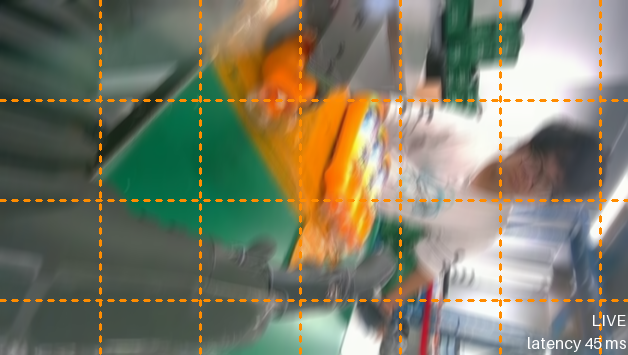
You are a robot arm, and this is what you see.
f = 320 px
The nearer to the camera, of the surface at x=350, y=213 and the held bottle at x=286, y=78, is the held bottle at x=286, y=78.
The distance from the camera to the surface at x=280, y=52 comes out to 40.4 cm.
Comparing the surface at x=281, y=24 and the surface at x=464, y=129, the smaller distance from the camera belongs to the surface at x=281, y=24.
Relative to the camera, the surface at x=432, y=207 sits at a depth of 102.4 cm.
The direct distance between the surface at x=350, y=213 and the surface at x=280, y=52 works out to 33.0 cm.
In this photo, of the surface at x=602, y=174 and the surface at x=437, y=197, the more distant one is the surface at x=437, y=197.
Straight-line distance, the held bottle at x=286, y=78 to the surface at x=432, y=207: 78.8 cm.
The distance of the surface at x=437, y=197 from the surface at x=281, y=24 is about 75.9 cm.
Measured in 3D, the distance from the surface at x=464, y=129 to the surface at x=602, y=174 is 32.5 cm.
